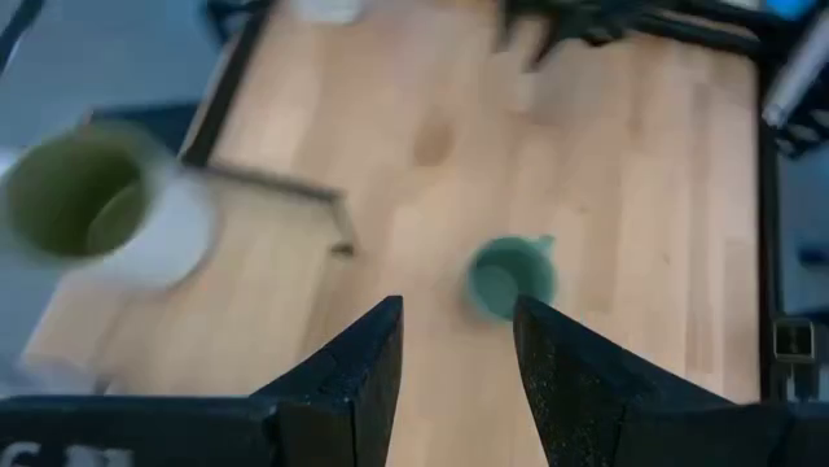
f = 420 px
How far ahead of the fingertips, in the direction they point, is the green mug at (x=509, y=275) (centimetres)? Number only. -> 37
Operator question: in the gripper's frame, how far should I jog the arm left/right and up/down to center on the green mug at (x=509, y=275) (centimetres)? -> 10 right, 16 down
